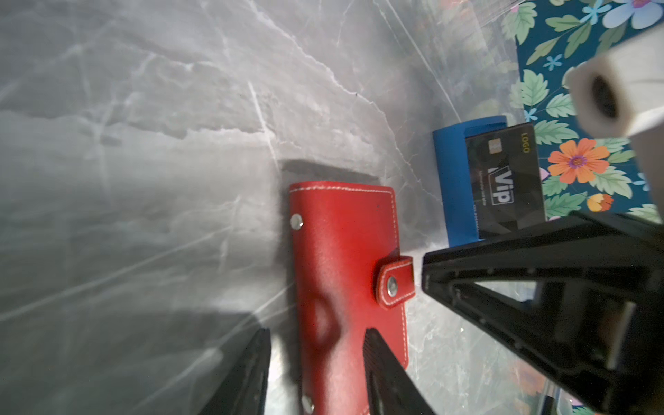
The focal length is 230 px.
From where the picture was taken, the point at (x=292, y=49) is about 4.8 inches away.
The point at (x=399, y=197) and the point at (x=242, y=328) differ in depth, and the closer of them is the point at (x=242, y=328).
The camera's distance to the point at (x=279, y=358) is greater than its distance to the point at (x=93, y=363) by 1.4 inches.
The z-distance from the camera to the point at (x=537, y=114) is 21.1 inches.
